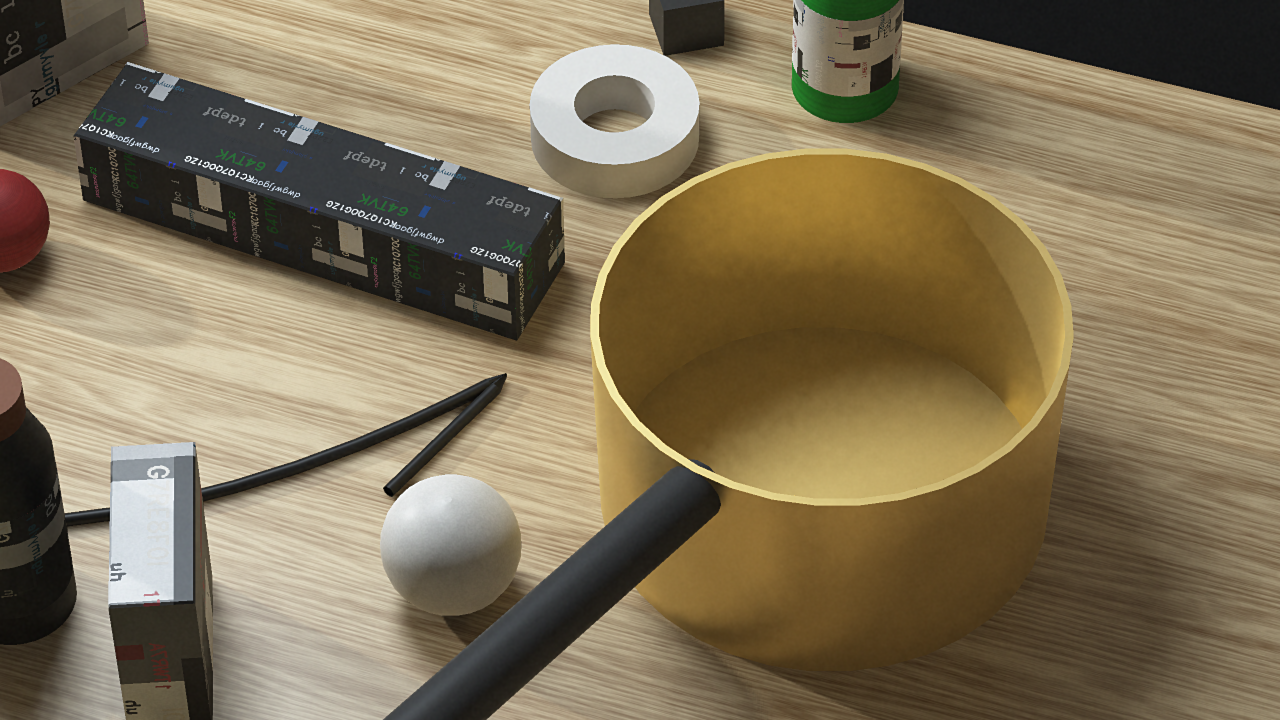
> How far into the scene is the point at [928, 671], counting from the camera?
1.52 m
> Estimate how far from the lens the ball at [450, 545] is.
1.50 m
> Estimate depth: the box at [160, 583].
1.45 m
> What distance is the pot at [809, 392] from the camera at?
1.60 m
